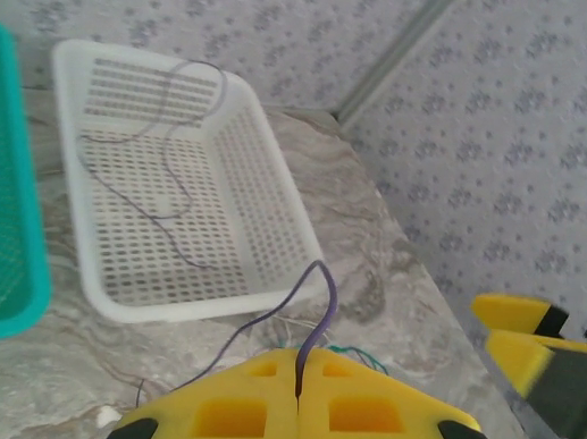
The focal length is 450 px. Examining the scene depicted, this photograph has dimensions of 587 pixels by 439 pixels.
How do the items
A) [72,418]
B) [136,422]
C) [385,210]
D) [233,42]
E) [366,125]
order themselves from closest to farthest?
[136,422] → [72,418] → [233,42] → [385,210] → [366,125]

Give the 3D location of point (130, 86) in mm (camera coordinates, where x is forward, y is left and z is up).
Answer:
(567, 211, 172)

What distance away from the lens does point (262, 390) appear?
0.240 ft

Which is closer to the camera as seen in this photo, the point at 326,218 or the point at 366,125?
the point at 326,218

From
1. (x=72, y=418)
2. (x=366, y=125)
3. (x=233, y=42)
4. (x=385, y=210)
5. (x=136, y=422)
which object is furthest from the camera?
(x=366, y=125)

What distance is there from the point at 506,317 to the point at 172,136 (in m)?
0.48

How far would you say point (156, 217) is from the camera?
547 millimetres

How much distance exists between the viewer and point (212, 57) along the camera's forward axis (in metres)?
0.69

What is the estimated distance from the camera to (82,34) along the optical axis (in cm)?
55.0

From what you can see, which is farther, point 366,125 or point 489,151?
point 366,125

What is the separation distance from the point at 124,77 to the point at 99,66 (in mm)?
34

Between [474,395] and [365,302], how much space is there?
0.740 feet

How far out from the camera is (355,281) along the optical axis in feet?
2.26

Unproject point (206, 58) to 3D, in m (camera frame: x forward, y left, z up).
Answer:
(0.679, 0.135, 0.249)

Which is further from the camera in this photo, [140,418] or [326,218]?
[326,218]

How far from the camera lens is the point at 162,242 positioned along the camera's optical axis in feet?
1.75

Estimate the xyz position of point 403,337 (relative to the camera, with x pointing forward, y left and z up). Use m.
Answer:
(0.679, -0.166, -0.178)

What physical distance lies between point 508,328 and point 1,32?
572mm

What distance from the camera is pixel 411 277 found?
2.531ft

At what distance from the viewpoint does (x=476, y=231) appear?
0.81 m

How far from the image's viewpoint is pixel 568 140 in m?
0.68

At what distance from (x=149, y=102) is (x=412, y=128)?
0.52m

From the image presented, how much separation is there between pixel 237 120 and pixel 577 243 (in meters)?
0.55
